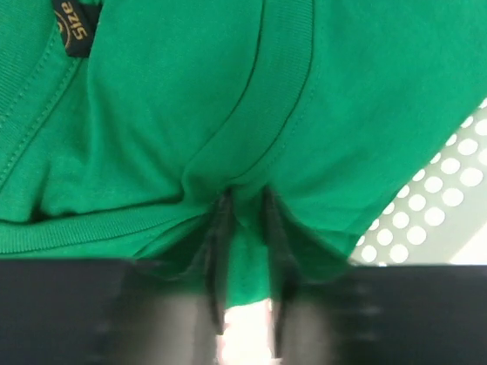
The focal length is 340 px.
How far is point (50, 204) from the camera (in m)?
0.120
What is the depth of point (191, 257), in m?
0.080
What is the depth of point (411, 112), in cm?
13.8
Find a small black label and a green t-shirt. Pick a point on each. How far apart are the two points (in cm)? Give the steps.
Small black label: at (77, 23), depth: about 10.1 cm
Green t-shirt: at (186, 77), depth: about 11.3 cm
Difference across the image: about 3.3 cm
Depth difference = 11.3 - 10.1 = 1.2 cm
Total distance = sqrt(difference across the image^2 + depth difference^2) = sqrt(3.3^2 + 1.2^2) = 3.5 cm
